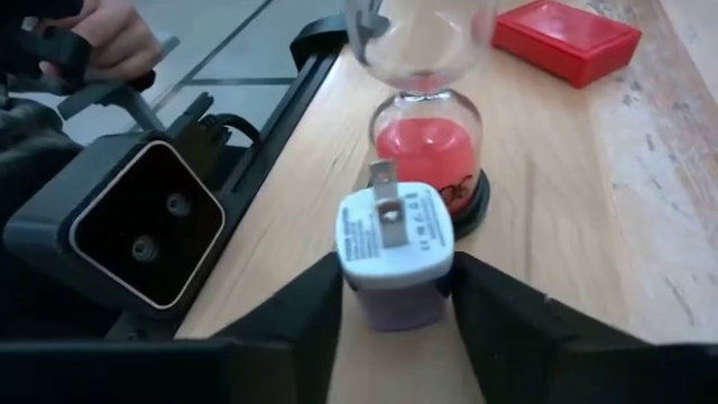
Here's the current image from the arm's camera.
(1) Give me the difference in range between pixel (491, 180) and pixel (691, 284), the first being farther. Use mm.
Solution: 36 mm
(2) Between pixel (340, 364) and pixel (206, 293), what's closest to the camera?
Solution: Pixel (340, 364)
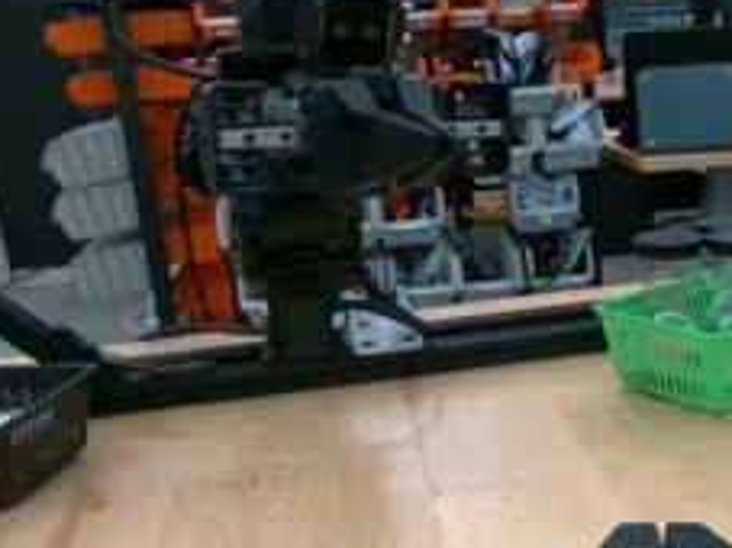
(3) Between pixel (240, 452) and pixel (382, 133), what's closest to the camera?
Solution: Pixel (382, 133)
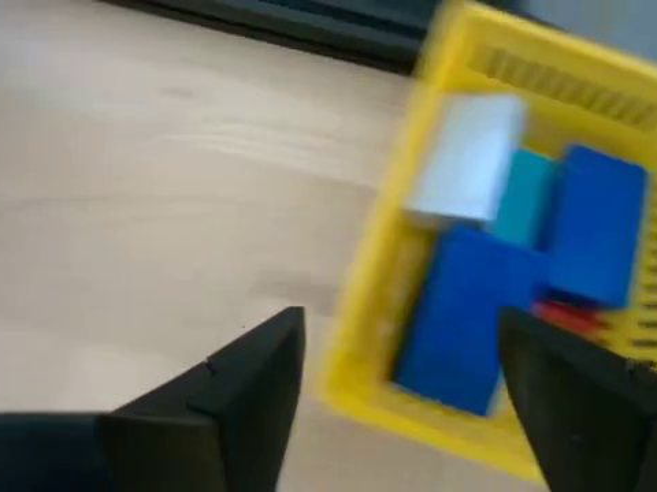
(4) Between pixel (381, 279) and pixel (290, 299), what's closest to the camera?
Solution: Pixel (381, 279)
